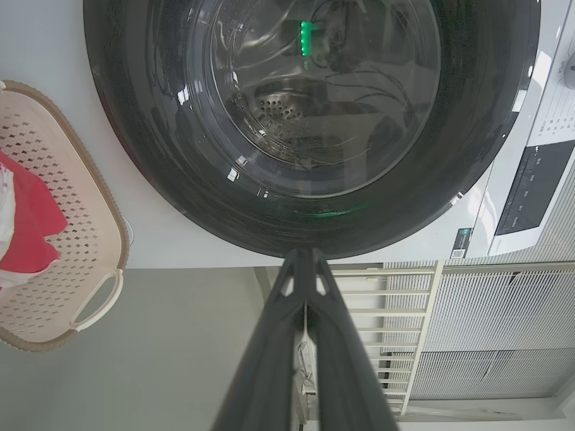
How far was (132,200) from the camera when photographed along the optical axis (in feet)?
1.514

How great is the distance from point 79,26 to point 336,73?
1.002ft

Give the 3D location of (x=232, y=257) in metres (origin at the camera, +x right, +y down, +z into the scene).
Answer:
(-0.094, 0.073, 0.517)

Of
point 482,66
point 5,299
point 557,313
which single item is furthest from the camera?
point 557,313

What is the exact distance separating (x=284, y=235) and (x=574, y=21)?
0.406m

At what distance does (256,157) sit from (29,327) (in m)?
0.362

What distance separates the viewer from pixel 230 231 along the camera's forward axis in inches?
16.81

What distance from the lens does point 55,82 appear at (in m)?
0.366

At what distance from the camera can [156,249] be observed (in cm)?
52.0

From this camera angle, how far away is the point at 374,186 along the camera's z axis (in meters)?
0.400

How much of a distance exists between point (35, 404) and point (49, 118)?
0.465m

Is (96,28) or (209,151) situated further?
(209,151)

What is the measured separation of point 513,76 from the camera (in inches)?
10.80

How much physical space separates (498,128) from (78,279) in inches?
22.86

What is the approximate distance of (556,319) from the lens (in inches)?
62.36

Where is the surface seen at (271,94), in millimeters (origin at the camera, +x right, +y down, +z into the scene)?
(-22, -165, 396)

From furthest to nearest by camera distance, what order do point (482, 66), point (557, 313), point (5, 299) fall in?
point (557, 313), point (5, 299), point (482, 66)

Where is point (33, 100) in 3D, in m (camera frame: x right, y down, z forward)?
(-0.307, -0.140, 0.354)

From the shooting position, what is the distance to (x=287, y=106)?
403 mm

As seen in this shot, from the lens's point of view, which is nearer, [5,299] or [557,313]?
[5,299]

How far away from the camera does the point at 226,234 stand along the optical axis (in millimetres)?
427

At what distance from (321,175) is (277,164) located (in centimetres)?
6.9

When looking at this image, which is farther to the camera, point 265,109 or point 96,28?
point 265,109
